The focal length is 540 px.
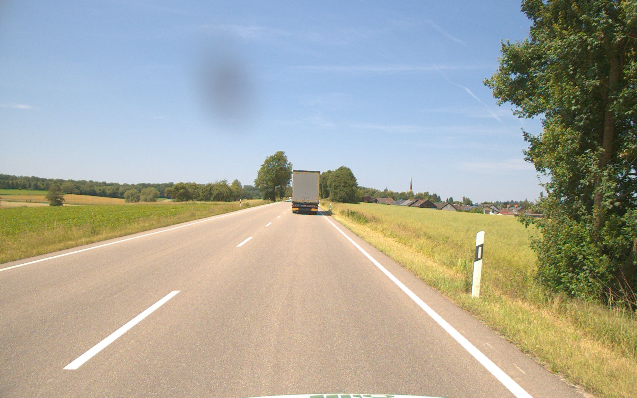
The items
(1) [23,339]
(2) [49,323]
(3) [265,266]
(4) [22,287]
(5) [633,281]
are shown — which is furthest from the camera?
(3) [265,266]

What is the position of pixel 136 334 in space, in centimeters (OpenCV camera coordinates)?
(-208, 147, 596)

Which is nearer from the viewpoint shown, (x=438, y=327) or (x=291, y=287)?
(x=438, y=327)

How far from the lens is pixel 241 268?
11503 millimetres

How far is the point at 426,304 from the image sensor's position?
7.93m

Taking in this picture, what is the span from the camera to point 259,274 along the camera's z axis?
35.1 ft

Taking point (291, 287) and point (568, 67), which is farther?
point (568, 67)

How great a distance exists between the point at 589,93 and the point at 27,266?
11.6 meters

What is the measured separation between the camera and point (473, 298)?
8167mm

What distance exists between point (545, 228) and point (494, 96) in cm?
410

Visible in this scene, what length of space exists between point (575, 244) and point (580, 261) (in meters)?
0.33

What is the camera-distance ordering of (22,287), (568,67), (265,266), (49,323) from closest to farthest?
(49,323) → (22,287) → (568,67) → (265,266)

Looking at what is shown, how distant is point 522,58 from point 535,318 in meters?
7.77

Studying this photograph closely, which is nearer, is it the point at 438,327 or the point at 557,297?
the point at 438,327

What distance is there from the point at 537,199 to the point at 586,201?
9.94 feet

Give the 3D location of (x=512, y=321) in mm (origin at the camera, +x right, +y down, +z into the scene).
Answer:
(2366, 1504, 6710)

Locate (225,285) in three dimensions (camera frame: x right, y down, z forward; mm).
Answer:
(-1730, 1506, 9407)

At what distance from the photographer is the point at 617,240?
9117mm

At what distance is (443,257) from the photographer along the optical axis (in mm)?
16610

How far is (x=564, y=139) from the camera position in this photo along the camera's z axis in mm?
10256

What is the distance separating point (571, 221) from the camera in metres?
10.5

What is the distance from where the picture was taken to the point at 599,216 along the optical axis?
9677 millimetres

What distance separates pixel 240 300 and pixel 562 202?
26.0 feet
